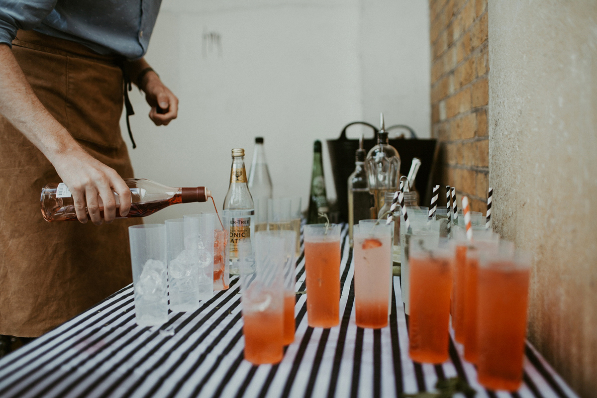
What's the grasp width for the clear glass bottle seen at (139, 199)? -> Around 67 millimeters
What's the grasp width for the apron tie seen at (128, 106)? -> Around 17 millimeters
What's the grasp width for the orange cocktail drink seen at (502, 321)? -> Around 55 millimeters
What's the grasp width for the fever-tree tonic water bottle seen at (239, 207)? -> Around 59 millimeters
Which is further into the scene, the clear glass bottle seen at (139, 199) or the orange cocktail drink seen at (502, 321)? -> The clear glass bottle
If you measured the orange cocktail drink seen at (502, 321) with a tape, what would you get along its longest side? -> Around 150 millimeters
